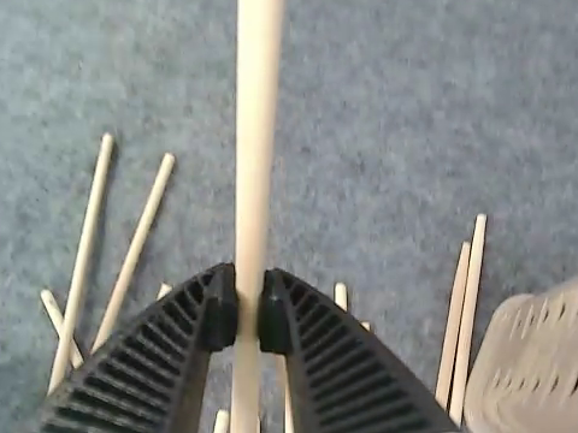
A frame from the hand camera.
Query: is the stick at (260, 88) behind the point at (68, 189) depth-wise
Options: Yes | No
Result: No
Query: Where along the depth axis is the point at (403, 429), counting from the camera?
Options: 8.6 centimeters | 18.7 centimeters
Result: 8.6 centimeters
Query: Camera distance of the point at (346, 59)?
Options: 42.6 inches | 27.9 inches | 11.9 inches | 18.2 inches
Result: 11.9 inches
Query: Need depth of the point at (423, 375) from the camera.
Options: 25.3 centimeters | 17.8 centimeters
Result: 25.3 centimeters
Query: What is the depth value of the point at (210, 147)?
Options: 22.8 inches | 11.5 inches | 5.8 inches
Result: 11.5 inches
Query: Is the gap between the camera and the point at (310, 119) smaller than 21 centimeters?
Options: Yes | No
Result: No
